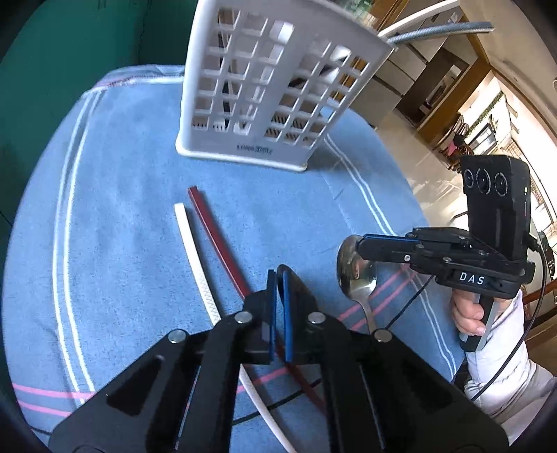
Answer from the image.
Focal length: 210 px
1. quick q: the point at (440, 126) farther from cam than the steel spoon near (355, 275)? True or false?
True.
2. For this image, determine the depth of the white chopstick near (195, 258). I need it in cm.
13 cm.
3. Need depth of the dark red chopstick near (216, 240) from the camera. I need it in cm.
15 cm.
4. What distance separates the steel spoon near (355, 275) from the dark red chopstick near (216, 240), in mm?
112 mm.
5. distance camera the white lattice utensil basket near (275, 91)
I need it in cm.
14 cm.
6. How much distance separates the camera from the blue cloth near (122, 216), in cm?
13 cm.
